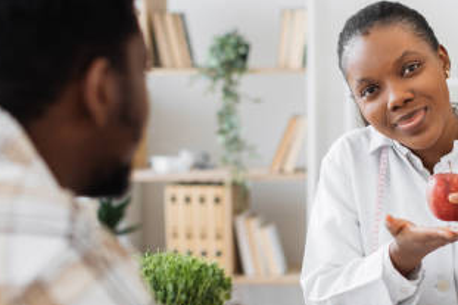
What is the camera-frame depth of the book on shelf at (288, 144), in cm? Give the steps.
Edges: (302, 115), (282, 173)
Physical size across the line of sight ≈ 28.4 cm
Apparent size = √((302 − 282)² + (173 − 115)²) = 61 px
Focal length ≈ 920 px
Distance = focal length × physical size / apparent size = 920 × 28.4 / 61 = 428.3 cm
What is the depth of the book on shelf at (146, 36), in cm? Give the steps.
Edges: (143, 10), (150, 69)
Physical size across the line of sight ≈ 27.2 cm
Apparent size = √((150 − 143)² + (69 − 10)²) = 59 px
Distance = focal length × physical size / apparent size = 920 × 27.2 / 59 = 424.1 cm
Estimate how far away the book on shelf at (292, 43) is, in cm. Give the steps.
Edges: (295, 8), (290, 69)
Physical size across the line of sight ≈ 27.7 cm
Apparent size = √((295 − 290)² + (69 − 8)²) = 61 px
Distance = focal length × physical size / apparent size = 920 × 27.7 / 61 = 417.8 cm
